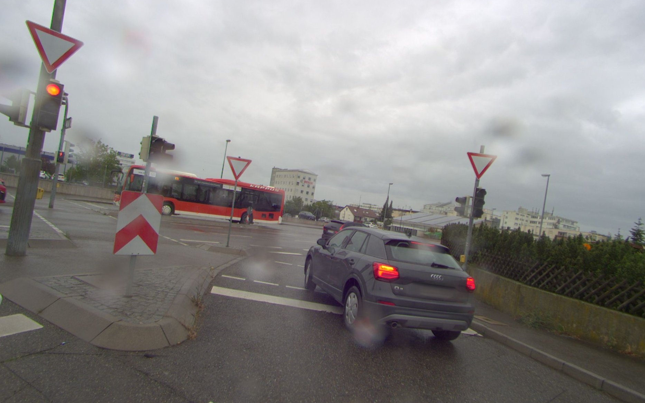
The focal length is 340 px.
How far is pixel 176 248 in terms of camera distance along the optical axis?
10.2m

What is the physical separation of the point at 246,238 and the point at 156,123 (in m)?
9.86

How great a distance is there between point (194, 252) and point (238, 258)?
1.30m

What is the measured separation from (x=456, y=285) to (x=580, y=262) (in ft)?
13.4

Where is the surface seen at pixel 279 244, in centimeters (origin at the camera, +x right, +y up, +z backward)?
(-213, -205, -1697)

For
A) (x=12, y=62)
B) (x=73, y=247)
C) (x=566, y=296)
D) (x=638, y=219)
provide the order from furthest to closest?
(x=638, y=219), (x=73, y=247), (x=566, y=296), (x=12, y=62)

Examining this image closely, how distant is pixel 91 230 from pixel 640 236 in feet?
141

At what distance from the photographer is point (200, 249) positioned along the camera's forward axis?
35.5 feet

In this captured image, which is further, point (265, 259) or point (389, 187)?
point (389, 187)

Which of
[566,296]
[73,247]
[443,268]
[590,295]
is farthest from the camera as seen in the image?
[73,247]

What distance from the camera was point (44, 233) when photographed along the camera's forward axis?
8.41 meters

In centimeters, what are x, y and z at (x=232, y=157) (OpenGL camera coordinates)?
(-296, 138, -1124)

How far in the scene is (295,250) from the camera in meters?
15.3

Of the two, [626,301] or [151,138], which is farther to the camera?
[151,138]

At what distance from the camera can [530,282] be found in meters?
7.75

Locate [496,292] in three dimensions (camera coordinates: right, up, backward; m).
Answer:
(4.49, -2.25, -8.78)

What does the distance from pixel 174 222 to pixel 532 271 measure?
24.7 feet

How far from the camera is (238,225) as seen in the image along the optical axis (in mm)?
24473

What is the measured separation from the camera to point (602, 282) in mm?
6382

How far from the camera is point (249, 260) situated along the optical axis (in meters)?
9.99

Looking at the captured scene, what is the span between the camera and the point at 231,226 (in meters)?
22.9

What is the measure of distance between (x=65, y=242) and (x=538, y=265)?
10.7m

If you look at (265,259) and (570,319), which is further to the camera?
(265,259)
